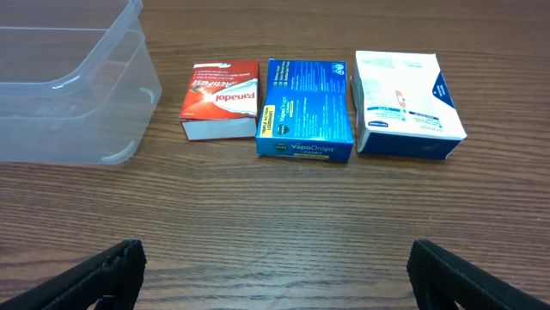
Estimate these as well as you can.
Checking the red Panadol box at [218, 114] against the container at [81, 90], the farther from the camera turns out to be the red Panadol box.
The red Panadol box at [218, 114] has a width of 0.068 m.
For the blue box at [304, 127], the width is 0.073 m.
